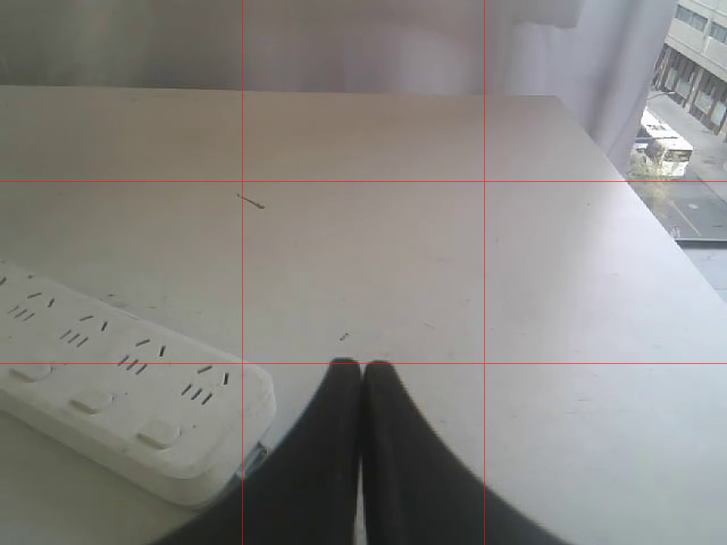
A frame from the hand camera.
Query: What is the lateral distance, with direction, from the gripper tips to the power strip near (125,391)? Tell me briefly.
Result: I'd say 98 mm to the left.
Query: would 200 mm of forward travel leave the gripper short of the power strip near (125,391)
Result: no
